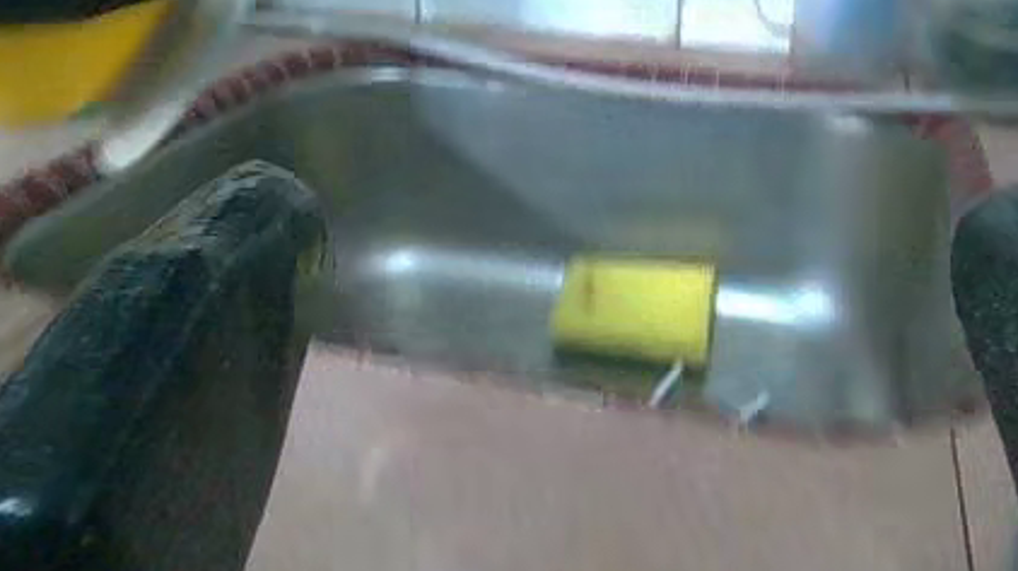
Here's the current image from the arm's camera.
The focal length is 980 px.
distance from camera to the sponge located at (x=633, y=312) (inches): 23.3
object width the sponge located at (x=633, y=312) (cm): 9.7
